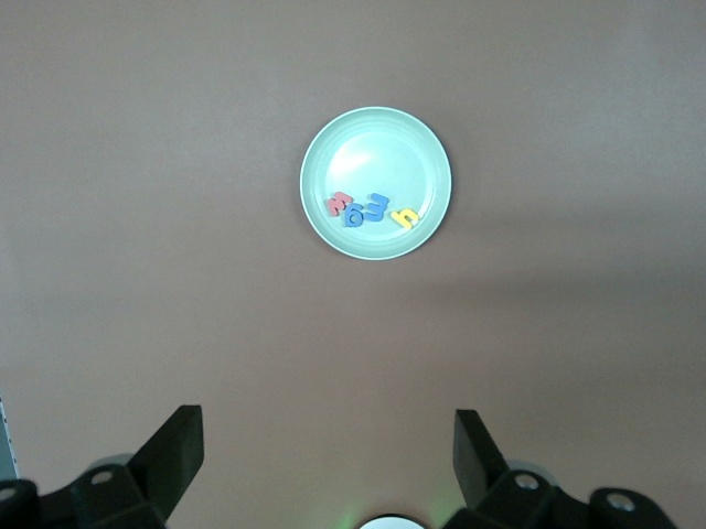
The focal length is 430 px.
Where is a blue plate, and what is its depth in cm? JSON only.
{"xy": [376, 171], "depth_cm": 57.9}
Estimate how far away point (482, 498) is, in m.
0.105
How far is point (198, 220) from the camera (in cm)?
61.9
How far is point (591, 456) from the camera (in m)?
0.654
